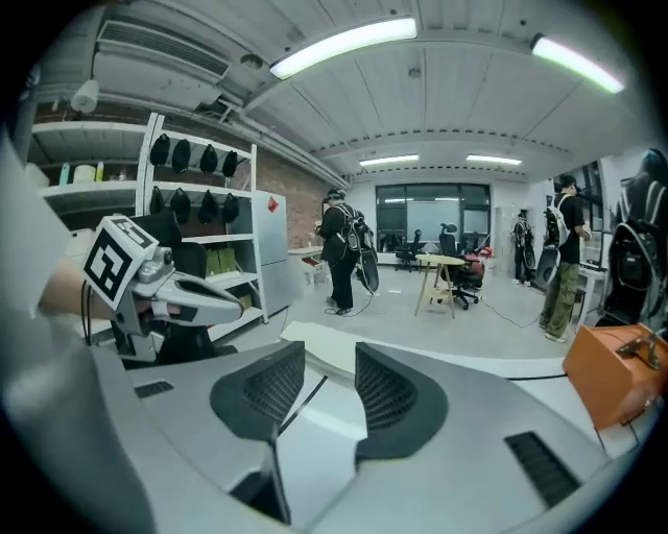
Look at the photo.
### Can you see the case?
yep

